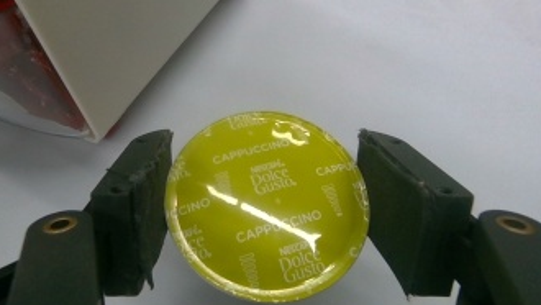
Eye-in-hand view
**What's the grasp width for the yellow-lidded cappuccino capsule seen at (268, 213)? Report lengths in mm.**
49

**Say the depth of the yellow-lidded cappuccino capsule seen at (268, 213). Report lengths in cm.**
8.5

